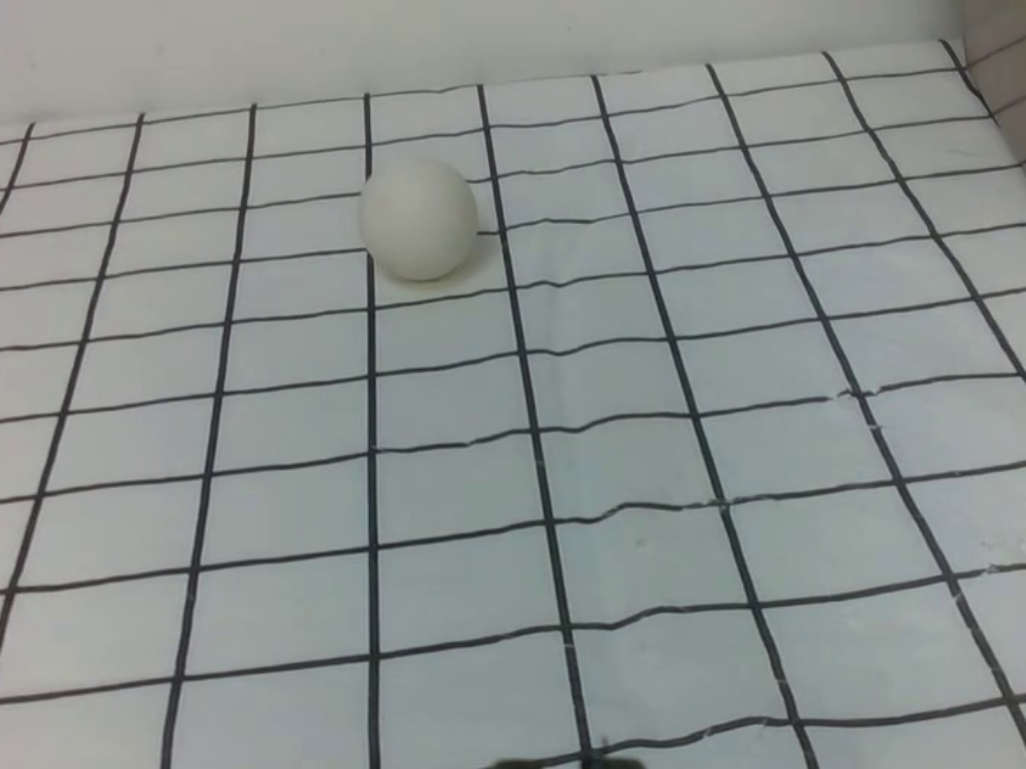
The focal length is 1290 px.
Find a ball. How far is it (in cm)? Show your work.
Position in the image: (421, 220)
Edge pixels: (419, 158), (419, 280)
Span in pixels = 280 - 158 = 122 px
Physical span ≈ 3.9 cm
Distance = focal length · physical span / span in pixels = 1290 · 3.9 / 122 = 41.2 cm
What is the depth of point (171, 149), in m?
0.519
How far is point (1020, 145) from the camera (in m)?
0.456
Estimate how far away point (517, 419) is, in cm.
37.9
